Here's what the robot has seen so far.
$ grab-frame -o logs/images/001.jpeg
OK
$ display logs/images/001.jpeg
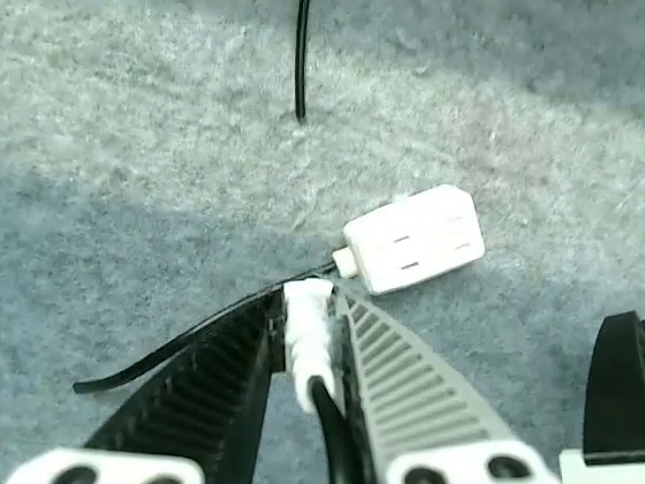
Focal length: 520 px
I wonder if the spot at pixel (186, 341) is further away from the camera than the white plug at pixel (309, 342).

yes

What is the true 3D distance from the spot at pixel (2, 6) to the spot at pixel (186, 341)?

14.0 centimetres

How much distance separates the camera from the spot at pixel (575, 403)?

25.8 centimetres

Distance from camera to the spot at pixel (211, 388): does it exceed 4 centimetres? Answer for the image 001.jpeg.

yes

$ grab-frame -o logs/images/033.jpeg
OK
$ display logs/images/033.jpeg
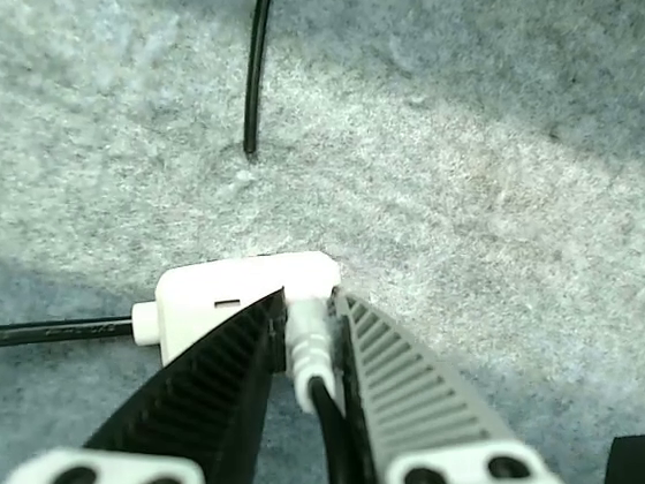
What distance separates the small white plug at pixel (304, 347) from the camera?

12.0 centimetres

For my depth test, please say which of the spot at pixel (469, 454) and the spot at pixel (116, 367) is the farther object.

the spot at pixel (116, 367)

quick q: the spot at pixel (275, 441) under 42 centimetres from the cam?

yes

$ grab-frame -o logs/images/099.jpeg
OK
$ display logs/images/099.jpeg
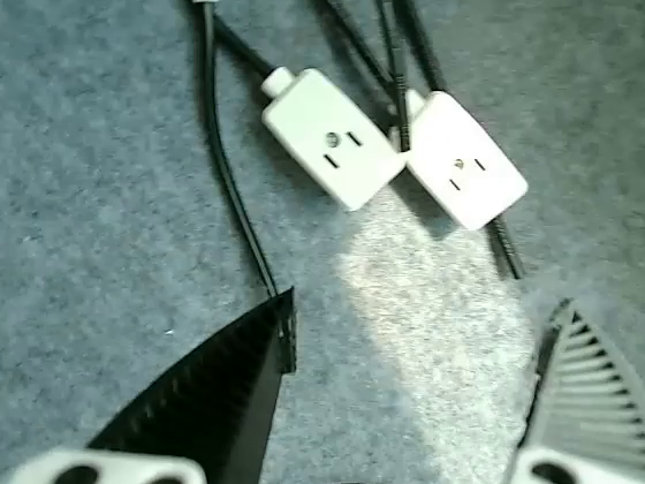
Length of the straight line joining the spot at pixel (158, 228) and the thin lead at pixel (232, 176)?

3.8 centimetres

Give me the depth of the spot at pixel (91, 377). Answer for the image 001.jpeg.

21.9 centimetres

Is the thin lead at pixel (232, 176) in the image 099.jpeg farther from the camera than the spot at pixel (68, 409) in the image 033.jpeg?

yes

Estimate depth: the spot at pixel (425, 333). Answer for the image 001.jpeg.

23.4 centimetres

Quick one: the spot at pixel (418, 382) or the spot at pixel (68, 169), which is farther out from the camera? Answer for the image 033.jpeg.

the spot at pixel (68, 169)

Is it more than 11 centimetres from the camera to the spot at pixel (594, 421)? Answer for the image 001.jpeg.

yes

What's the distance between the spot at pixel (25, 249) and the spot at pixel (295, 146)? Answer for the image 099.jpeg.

12.1 centimetres

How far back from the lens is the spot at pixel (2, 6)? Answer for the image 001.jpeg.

17.8 centimetres

